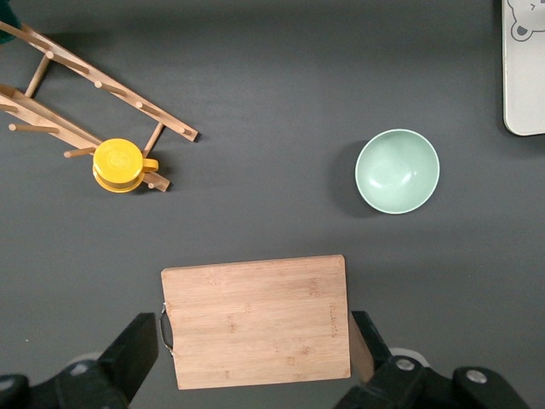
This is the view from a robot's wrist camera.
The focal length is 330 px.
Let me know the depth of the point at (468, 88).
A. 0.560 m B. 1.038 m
A.
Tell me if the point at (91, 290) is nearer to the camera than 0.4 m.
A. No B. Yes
A.
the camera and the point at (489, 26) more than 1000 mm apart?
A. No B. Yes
A.
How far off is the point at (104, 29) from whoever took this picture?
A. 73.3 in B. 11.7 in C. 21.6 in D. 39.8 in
C.
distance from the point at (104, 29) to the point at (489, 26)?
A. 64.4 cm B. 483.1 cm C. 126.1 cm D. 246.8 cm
A.
